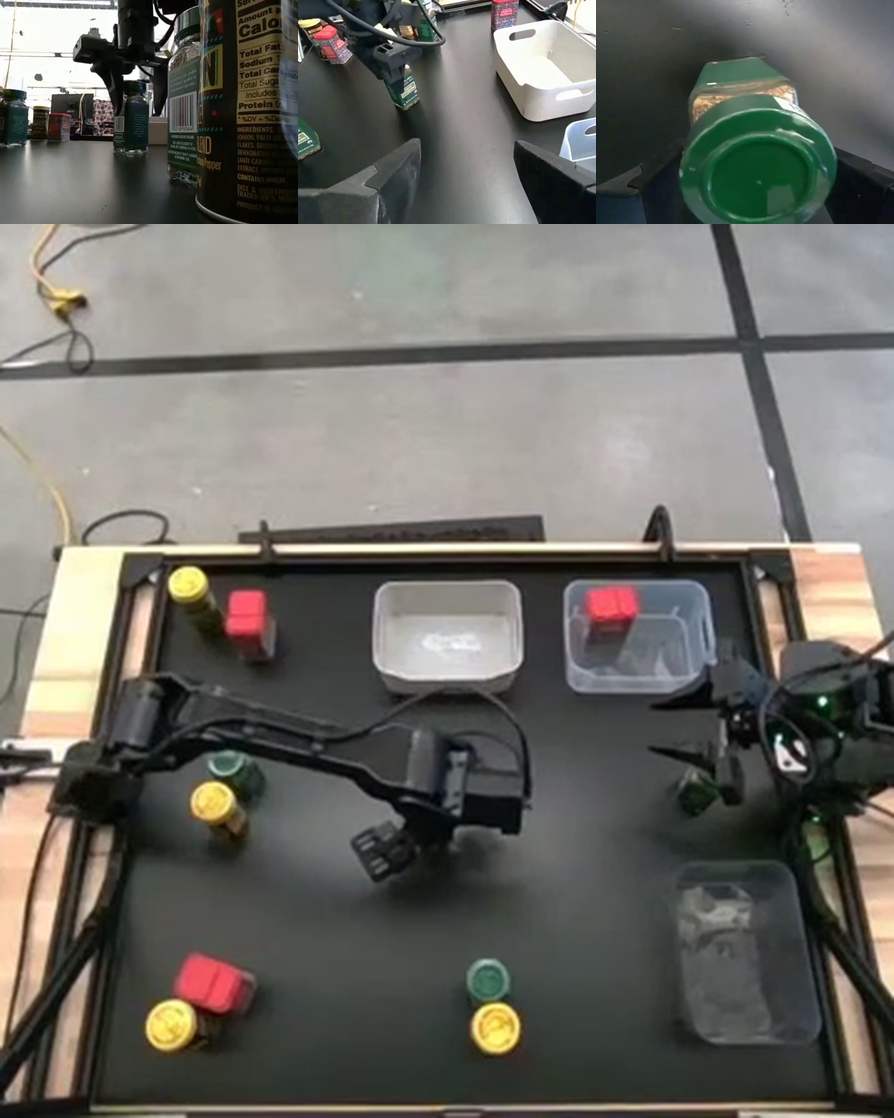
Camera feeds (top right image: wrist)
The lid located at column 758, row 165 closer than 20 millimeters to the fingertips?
nope
